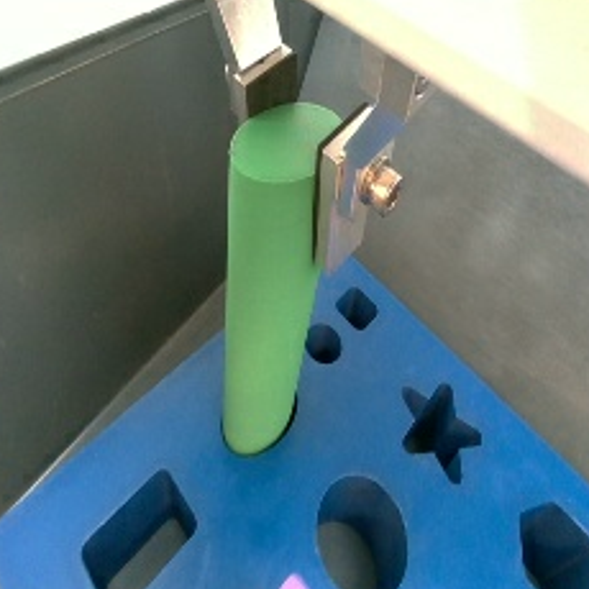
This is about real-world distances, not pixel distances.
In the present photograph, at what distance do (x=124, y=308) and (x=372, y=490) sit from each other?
167mm

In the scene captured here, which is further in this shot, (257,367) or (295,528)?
(295,528)

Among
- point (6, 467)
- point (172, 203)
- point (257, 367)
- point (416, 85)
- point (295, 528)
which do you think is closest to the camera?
point (416, 85)

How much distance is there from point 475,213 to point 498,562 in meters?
0.168

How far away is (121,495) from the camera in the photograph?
18.0cm

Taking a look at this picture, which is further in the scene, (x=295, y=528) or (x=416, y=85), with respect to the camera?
(x=295, y=528)

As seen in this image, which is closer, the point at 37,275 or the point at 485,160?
the point at 37,275

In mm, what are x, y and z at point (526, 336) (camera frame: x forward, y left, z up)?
(269, -154, -21)

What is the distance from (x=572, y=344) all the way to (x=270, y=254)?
0.232 metres

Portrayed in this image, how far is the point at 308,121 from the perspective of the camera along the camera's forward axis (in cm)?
12.8

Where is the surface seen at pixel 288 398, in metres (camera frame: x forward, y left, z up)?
(0.186, 0.003, -0.036)

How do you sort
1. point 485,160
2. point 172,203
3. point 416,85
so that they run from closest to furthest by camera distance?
point 416,85 < point 172,203 < point 485,160

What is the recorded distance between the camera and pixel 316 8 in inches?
12.29

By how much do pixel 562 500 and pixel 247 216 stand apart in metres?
0.199

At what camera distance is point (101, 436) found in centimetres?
19.4

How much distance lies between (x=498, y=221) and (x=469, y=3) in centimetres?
23.9

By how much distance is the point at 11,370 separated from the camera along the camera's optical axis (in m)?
0.199

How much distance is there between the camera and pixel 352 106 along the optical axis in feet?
1.031

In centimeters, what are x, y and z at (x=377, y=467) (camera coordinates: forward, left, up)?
(20.3, -4.2, -6.6)

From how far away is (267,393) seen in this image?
173mm

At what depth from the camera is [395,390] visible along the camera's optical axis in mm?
229

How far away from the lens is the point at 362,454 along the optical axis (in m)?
0.206

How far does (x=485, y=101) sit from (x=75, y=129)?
19.8 cm
